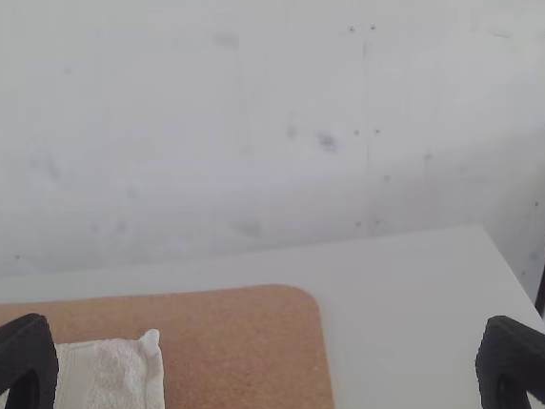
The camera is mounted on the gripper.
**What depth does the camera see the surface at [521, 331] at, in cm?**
8.3cm or so.

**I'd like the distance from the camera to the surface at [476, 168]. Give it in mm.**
About 823mm from the camera.

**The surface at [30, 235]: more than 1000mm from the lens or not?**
no

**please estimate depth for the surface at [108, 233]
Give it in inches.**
Around 32.7in.

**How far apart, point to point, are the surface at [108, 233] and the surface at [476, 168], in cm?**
62.3cm or so.

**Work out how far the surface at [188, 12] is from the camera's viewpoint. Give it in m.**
That's 0.668m.

